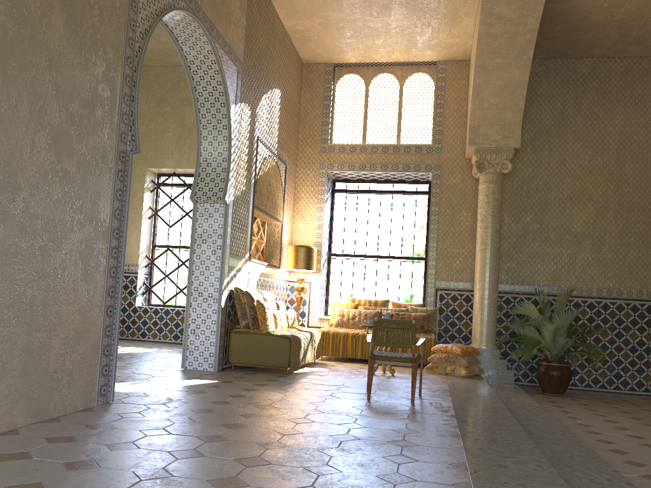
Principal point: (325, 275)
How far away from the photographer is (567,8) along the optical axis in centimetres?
1204

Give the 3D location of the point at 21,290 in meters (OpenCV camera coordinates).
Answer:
(-2.87, 0.14, 5.32)

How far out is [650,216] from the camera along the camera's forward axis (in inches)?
541

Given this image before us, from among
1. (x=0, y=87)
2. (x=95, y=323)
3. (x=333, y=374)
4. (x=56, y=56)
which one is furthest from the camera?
(x=333, y=374)

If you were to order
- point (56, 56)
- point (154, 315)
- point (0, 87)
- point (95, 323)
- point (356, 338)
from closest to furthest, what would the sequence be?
point (0, 87) < point (56, 56) < point (95, 323) < point (356, 338) < point (154, 315)

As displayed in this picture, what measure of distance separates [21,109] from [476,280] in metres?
10.8

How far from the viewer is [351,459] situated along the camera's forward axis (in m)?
4.98

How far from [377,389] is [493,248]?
18.9 ft

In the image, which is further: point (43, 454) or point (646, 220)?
point (646, 220)

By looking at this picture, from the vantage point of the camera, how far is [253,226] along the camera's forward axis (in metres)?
12.8

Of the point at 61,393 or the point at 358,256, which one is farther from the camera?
the point at 358,256

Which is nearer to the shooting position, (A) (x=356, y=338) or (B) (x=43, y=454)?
(B) (x=43, y=454)

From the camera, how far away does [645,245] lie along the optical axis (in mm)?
13717

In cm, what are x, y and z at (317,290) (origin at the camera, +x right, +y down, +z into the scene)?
(-21, 39, 1513)

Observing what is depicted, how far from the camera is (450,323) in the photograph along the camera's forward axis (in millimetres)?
14449

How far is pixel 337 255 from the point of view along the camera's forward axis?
16065 millimetres

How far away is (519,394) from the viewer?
11.1m

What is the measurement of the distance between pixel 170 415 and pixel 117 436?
1.12 metres

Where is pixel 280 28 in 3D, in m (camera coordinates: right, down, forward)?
(-1.06, -5.83, 13.26)

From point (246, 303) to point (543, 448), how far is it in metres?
6.06

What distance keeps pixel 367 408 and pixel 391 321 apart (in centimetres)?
144

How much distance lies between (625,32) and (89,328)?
13.1 meters

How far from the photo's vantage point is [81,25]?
19.7ft
